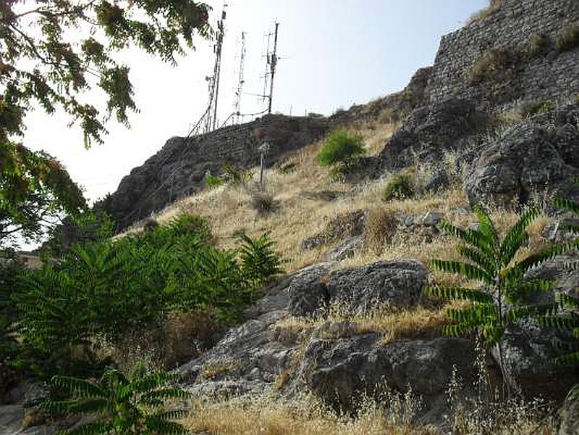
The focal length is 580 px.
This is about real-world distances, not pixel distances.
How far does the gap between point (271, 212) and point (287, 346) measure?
9577mm

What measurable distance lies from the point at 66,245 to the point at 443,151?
10250 millimetres

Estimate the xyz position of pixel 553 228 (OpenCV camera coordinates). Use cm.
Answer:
(332, 13, 727)

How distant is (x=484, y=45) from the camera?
1794 cm

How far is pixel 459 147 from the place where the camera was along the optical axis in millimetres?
13516

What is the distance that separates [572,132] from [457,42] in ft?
31.6

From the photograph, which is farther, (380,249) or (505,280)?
(380,249)

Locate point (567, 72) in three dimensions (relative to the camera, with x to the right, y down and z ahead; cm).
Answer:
(730, -382, 1519)

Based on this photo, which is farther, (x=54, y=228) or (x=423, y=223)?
(x=54, y=228)

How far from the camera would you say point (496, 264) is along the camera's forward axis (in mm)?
4734

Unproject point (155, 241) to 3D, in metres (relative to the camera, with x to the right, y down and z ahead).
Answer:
(-3.31, 0.60, 14.22)

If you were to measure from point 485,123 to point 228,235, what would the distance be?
7262 mm

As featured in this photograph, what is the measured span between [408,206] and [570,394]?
693 cm

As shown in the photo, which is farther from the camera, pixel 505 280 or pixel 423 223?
pixel 423 223

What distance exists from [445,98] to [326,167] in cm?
447

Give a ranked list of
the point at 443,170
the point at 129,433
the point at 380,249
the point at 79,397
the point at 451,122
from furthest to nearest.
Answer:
1. the point at 451,122
2. the point at 443,170
3. the point at 380,249
4. the point at 79,397
5. the point at 129,433

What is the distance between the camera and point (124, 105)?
6.43 meters

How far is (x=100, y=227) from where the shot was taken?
54.2 ft

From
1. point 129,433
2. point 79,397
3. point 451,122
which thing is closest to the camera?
point 129,433

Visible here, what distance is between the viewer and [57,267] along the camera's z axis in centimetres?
1098

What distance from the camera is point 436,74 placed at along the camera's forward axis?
62.8 ft

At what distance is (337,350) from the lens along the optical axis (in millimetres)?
5863

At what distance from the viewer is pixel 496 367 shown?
517 centimetres
